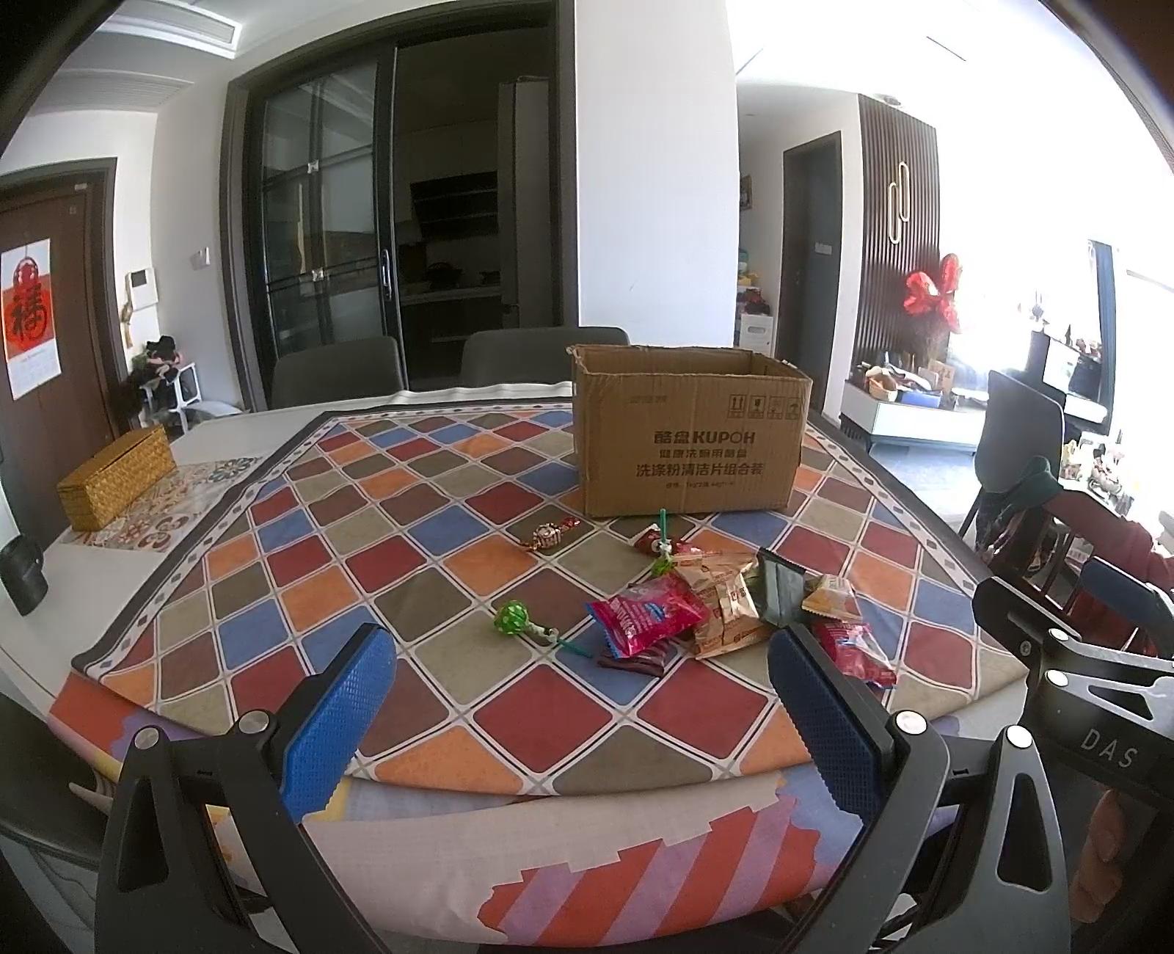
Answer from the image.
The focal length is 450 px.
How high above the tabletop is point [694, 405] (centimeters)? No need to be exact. It's 12 centimeters up.
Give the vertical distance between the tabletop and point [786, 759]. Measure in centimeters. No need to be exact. Its height is 0 centimeters.
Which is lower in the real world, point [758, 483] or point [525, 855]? It's point [525, 855].
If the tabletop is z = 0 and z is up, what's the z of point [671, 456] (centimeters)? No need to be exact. Its height is 7 centimeters.
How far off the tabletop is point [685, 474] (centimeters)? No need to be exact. It's 5 centimeters up.
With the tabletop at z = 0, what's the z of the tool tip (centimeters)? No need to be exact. I'd estimate 16 centimeters.
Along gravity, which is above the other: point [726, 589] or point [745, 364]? It's point [745, 364].
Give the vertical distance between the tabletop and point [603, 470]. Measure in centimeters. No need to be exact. It's 6 centimeters up.
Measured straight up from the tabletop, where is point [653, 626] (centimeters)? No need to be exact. It's 3 centimeters up.
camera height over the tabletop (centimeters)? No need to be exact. The camera is at 25 centimeters.
